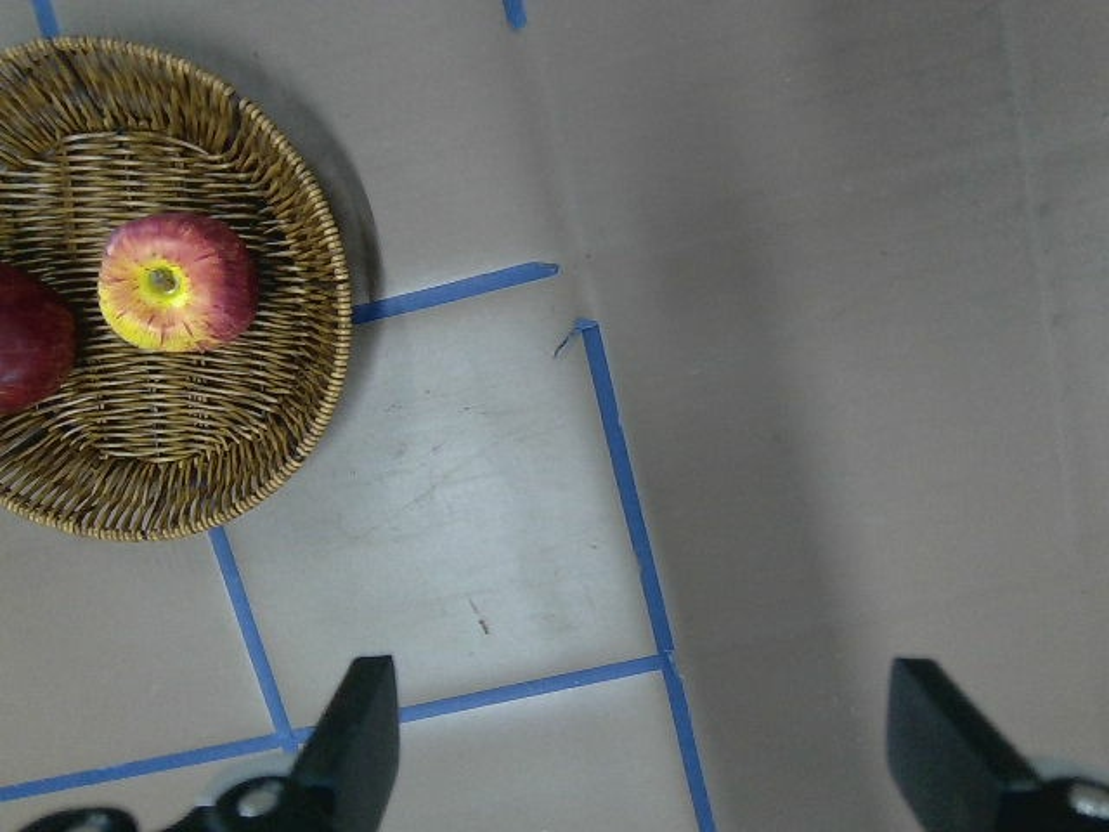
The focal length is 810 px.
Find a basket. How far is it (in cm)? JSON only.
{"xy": [156, 446], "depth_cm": 44.1}
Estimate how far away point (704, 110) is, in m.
0.405
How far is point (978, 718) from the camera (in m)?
0.115
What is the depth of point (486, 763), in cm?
48.9
